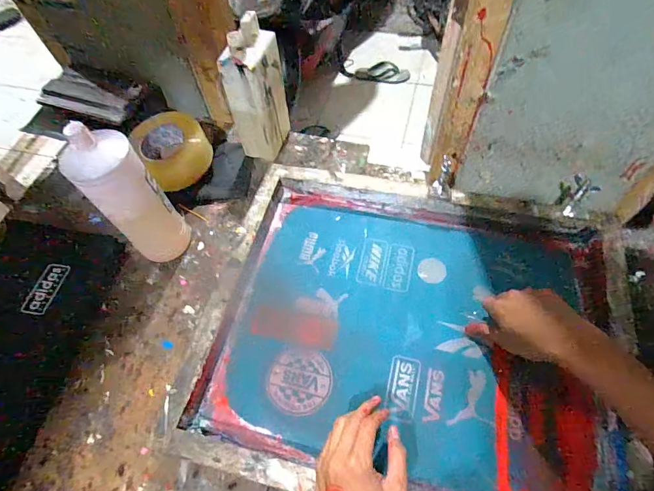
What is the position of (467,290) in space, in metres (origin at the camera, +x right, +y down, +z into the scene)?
(0.202, 0.066, 0.534)

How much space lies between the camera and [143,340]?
1.767 ft

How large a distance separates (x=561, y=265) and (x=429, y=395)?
266 mm

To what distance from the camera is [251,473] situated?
40.8cm

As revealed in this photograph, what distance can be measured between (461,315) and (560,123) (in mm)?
343

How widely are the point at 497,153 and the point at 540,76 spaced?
14.9cm

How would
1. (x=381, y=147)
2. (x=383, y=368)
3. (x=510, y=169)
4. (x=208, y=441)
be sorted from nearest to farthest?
(x=208, y=441), (x=383, y=368), (x=510, y=169), (x=381, y=147)

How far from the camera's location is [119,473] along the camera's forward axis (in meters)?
0.450

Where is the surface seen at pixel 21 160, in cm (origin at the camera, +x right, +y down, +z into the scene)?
(-126.4, -35.1, 157.5)

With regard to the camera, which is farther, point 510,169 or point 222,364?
point 510,169

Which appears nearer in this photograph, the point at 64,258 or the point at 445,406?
the point at 445,406

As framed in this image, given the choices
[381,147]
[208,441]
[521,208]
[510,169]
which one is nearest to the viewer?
[208,441]

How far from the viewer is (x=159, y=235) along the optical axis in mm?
556

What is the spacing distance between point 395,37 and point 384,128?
796 mm

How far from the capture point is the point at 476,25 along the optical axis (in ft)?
1.663

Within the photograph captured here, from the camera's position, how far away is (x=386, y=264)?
57.4cm

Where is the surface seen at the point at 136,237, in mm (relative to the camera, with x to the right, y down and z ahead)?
(-272, -11, 537)

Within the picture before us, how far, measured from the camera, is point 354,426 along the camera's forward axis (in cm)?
39.2

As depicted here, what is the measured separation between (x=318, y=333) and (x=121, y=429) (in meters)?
0.280

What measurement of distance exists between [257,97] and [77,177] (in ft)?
0.902

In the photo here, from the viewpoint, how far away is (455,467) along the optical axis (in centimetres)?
42.8

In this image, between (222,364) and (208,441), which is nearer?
(208,441)

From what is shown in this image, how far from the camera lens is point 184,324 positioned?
54.7cm
